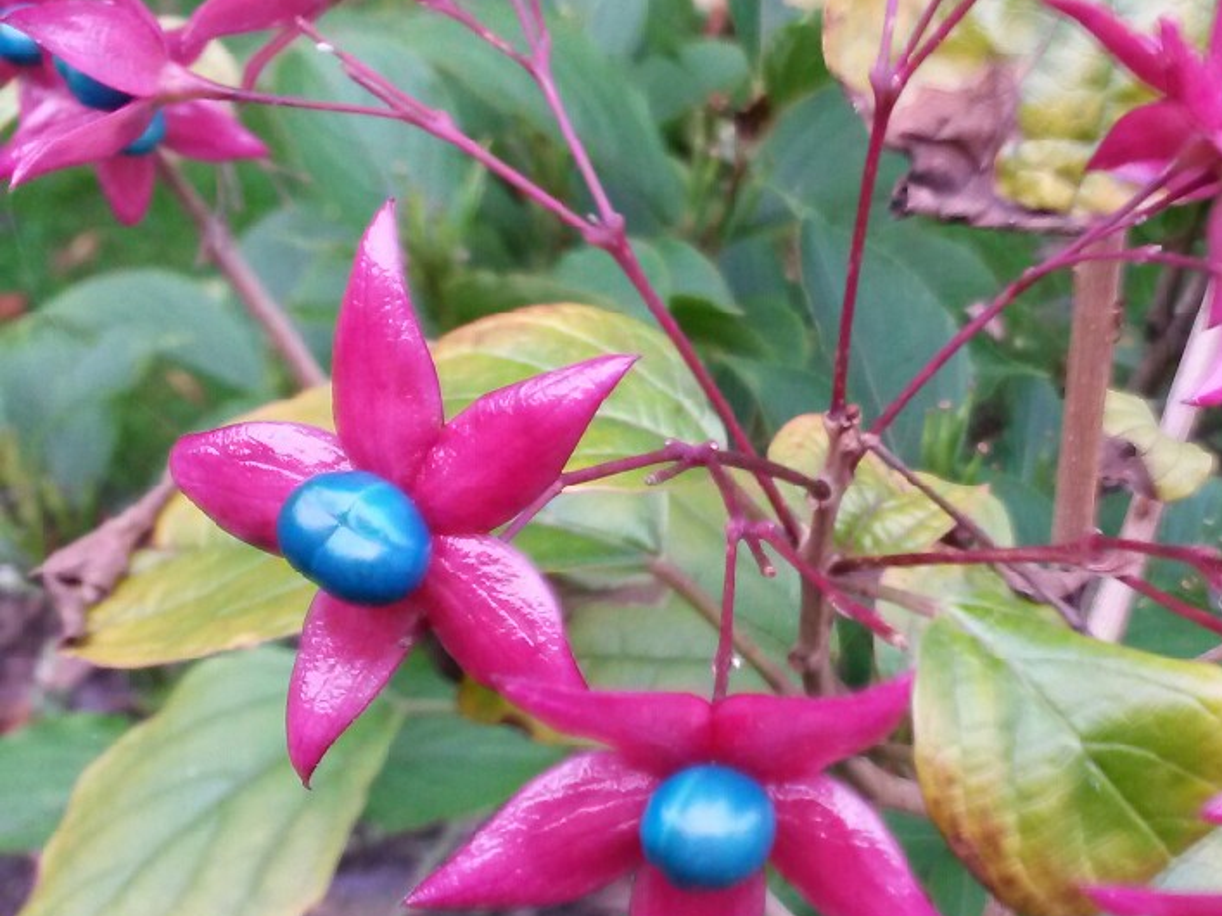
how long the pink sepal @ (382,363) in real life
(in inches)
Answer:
0.6
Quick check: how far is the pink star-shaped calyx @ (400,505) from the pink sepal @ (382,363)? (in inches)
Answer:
0.3
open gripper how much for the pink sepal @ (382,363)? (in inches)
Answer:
0.2
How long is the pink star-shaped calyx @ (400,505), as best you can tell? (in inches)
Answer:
1.2
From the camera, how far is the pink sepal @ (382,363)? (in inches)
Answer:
4.3
